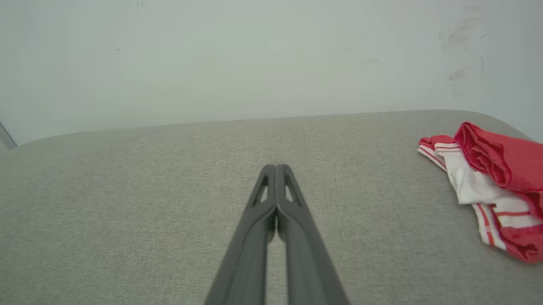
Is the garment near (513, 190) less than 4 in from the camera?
No
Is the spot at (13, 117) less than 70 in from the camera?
Yes
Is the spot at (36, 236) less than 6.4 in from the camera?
No
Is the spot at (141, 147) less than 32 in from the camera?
Yes
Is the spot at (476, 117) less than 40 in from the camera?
Yes
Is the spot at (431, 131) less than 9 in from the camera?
No
